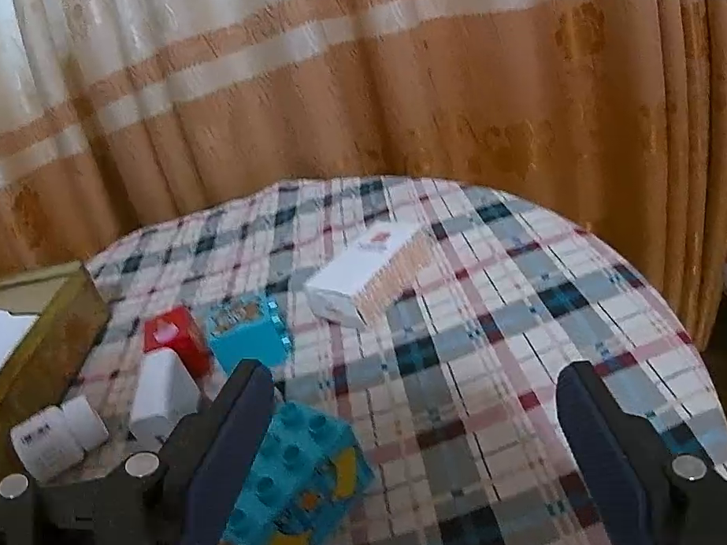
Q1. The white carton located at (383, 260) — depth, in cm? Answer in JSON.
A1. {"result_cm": 28.3}

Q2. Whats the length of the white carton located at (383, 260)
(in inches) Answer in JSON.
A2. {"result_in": 3.3}

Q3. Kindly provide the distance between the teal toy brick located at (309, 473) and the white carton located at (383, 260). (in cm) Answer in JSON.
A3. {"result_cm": 15.0}

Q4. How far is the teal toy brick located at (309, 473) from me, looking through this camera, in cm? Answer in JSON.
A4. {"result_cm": 15.1}

